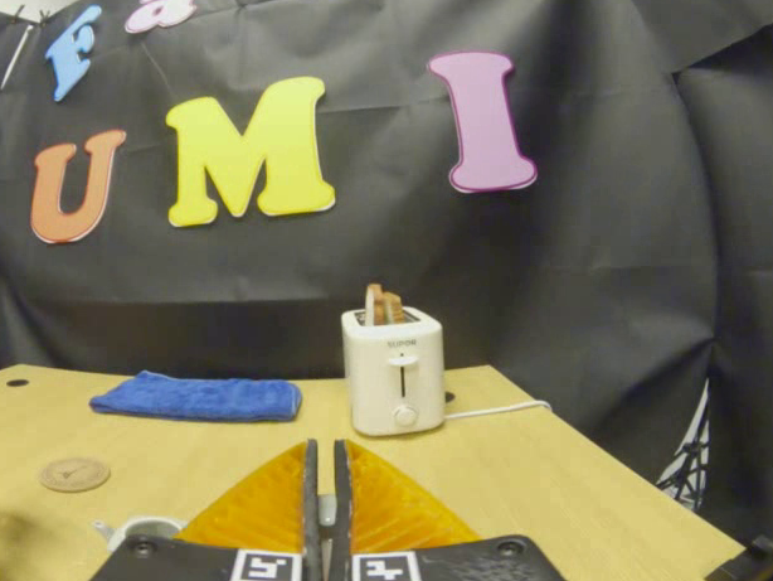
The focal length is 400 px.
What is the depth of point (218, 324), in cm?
76.2
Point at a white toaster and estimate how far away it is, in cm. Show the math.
Position in the image: (393, 352)
Endpoints: (345, 374), (444, 367)
Size in the image = √((444 - 345)² + (374 - 367)²) = 99 px
Actual size ≈ 12.9 cm
Depth = focal length × actual size / size in the image = 400 × 12.9 / 99 = 52.1 cm
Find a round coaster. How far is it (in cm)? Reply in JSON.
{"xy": [73, 474], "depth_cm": 33.8}
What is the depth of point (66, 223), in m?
0.83
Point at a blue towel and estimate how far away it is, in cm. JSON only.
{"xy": [152, 396], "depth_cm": 60.7}
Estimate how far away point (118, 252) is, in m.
0.80
